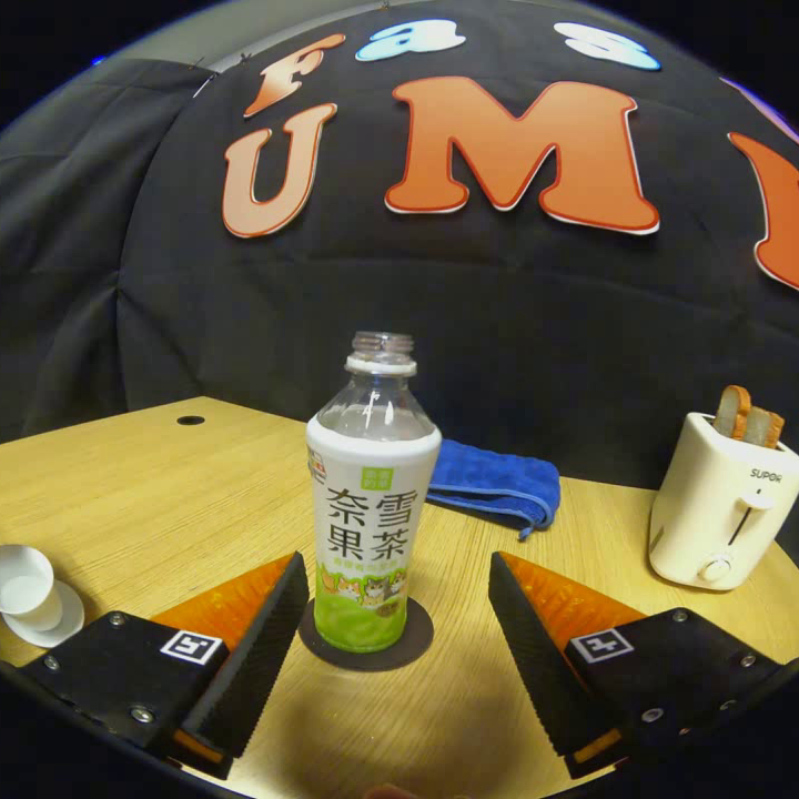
the bottle near x=374, y=436 physical width: 40 mm
the blue towel near x=483, y=481 vs the dark coaster near x=364, y=661 closest: the dark coaster
